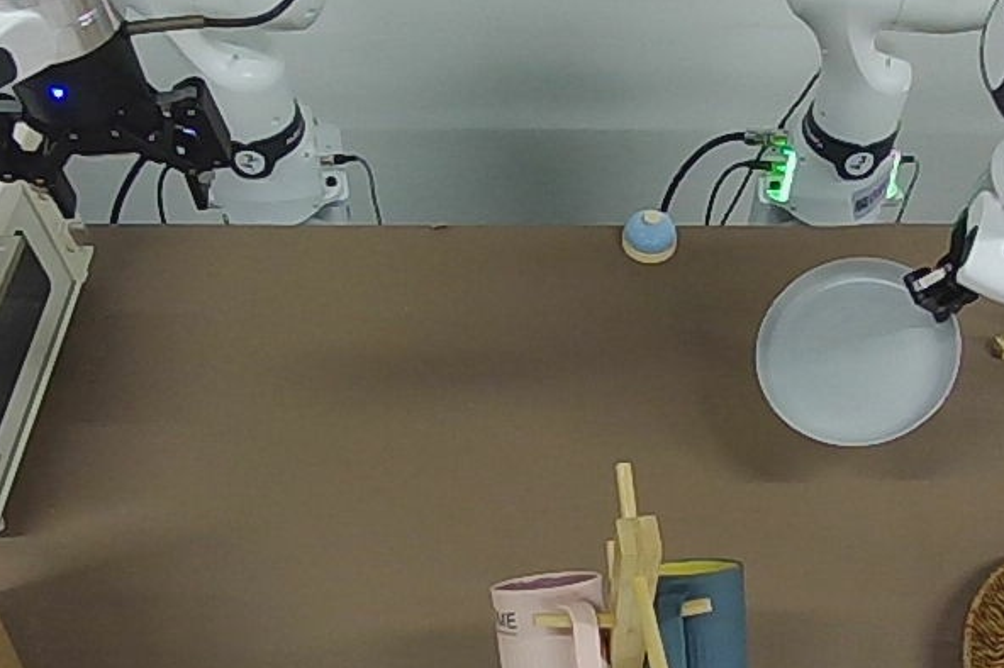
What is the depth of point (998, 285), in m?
0.759
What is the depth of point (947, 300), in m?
0.924
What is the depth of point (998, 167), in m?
0.750
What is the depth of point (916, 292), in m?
0.881
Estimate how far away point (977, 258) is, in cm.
76.2
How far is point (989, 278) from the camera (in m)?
0.760
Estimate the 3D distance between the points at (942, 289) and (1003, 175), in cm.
19.4
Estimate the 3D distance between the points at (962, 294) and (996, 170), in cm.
15.9
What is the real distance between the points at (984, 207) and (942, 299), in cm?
16.6
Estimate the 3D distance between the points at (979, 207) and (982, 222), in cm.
1.6
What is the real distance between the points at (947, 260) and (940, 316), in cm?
11.1
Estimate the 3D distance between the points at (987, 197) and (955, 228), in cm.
7.9
